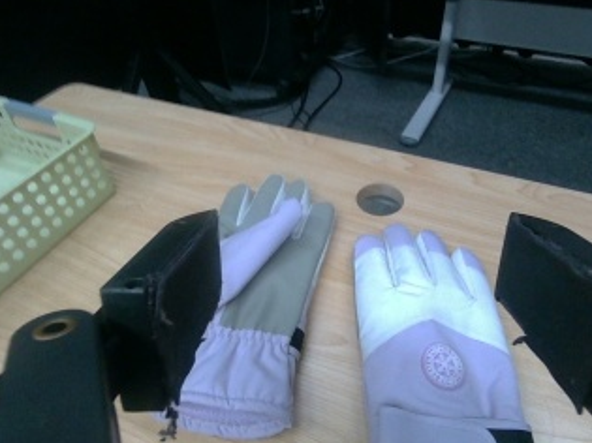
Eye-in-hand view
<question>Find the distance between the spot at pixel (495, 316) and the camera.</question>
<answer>about 11.4 inches</answer>
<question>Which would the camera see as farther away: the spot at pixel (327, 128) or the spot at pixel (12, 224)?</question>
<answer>the spot at pixel (327, 128)</answer>
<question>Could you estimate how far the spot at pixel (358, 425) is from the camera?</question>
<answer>about 11.0 inches</answer>
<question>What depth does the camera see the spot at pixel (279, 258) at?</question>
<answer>about 14.0 inches</answer>
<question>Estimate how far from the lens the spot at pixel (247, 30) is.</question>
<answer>about 61.6 inches</answer>
